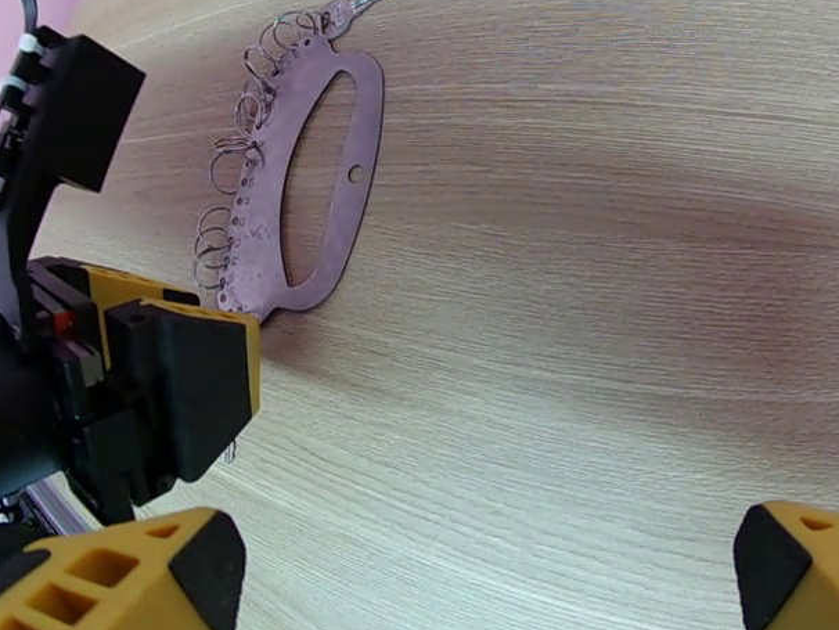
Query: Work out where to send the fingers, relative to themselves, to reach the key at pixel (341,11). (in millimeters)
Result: left by 74, up by 73 and forward by 244
